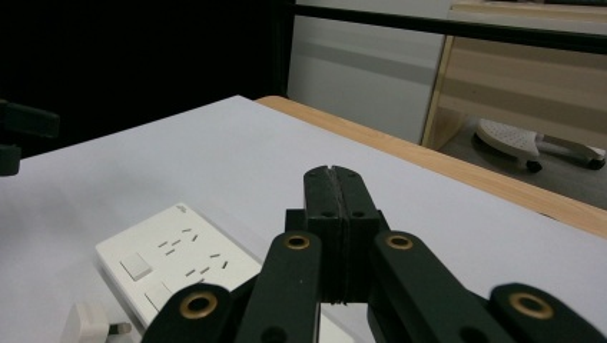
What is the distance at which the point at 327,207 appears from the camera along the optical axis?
8.2 cm

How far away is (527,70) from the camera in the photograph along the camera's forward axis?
3.770ft

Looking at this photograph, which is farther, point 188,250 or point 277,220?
point 277,220

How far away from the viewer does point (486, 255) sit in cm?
29.2

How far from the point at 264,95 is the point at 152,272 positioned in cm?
137.7

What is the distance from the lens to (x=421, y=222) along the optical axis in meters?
0.329

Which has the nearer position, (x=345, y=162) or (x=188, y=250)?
(x=188, y=250)

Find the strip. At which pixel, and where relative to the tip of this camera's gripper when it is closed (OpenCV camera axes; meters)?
(178, 263), offset (-0.109, 0.068, 0.137)

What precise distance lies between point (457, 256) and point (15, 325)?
365 millimetres

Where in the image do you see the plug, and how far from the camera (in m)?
(89, 325), 0.194 m

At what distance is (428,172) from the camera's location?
41.2 cm

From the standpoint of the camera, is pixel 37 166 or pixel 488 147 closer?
pixel 37 166

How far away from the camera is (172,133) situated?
0.495 metres

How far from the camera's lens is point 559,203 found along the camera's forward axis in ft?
1.272

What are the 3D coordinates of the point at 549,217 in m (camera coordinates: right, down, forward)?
(0.268, 0.051, 0.336)

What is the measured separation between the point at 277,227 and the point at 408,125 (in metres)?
1.305

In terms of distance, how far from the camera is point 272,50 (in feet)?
4.756

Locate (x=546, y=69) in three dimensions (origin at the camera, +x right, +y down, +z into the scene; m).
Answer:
(0.878, -0.369, 1.115)

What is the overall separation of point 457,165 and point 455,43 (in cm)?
101.5
